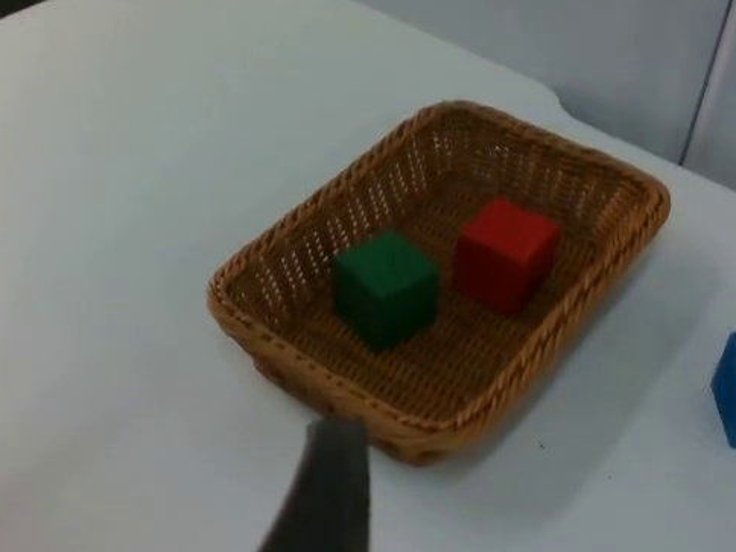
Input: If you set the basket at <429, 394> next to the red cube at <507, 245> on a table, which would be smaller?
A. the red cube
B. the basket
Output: A
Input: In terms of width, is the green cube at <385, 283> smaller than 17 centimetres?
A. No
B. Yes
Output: B
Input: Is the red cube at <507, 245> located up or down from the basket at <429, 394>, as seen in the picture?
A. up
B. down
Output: A
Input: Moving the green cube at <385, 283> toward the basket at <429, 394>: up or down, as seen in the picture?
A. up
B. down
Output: B
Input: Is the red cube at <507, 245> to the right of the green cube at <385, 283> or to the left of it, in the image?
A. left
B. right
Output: B
